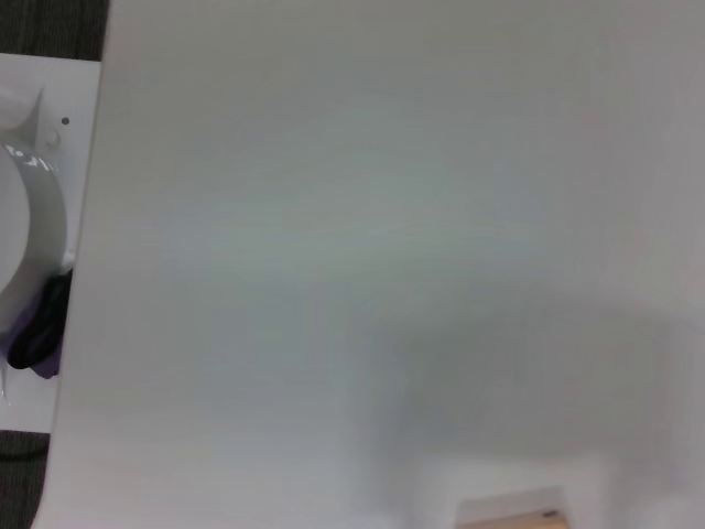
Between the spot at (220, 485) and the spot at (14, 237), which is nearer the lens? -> The spot at (220, 485) is nearer.
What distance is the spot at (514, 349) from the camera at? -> Close to 203mm.
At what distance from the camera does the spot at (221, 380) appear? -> Depth: 200mm.
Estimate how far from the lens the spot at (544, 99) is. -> About 210mm from the camera.
